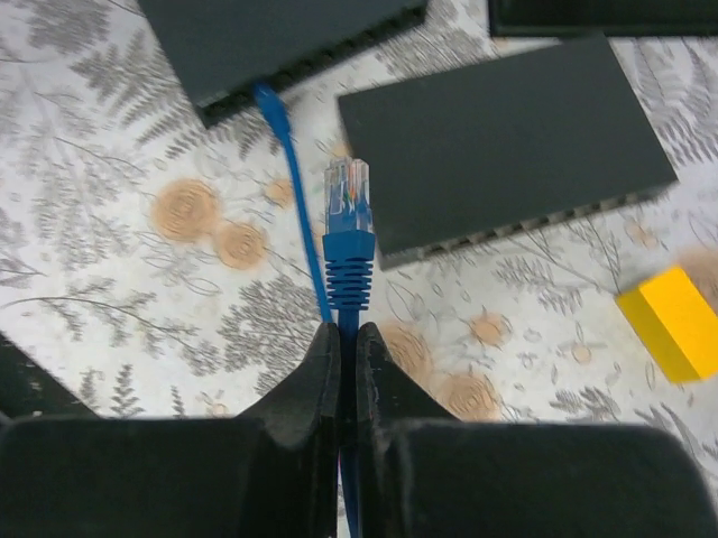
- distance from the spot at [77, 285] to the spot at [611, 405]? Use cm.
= 29.0
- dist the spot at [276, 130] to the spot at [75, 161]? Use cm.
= 12.7
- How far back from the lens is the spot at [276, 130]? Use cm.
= 27.9
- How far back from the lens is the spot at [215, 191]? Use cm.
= 28.3
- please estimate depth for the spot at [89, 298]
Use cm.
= 26.6
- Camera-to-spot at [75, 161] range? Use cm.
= 29.2
